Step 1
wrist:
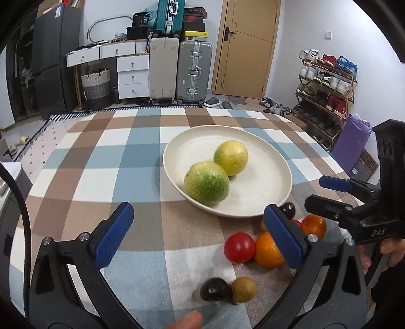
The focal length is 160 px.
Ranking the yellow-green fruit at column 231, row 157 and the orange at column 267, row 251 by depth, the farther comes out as the yellow-green fruit.
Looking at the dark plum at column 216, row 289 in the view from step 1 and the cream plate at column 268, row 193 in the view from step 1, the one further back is the cream plate.
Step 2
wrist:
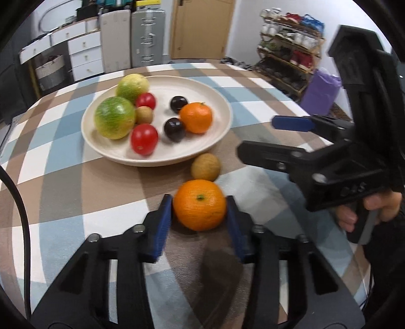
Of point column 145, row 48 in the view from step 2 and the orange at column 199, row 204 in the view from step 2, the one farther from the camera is point column 145, row 48 in the view from step 2.
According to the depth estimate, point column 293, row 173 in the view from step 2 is 0.09 m from the camera.
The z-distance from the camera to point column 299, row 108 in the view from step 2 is 0.35 m.
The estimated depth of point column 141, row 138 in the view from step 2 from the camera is 0.16 m.
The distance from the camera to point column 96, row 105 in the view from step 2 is 0.21 m.
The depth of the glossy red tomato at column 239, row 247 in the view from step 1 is 0.14 m.
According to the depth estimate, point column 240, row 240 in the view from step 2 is 0.07 m from the camera.
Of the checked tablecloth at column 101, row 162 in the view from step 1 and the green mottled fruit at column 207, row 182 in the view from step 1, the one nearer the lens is the green mottled fruit.
